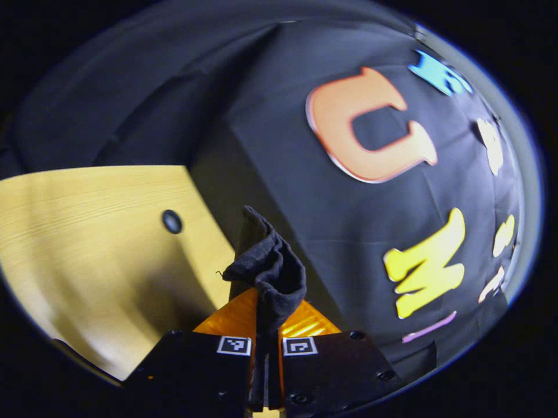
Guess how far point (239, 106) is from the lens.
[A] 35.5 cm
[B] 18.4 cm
A
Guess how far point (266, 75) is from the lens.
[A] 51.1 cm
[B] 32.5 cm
B
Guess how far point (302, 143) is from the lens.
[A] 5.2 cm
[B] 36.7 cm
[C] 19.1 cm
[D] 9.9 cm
B
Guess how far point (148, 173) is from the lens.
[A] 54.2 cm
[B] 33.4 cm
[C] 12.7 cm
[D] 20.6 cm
B
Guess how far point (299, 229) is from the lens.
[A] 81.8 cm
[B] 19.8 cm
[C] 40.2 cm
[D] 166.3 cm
C
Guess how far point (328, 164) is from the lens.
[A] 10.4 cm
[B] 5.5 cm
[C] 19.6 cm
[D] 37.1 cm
D
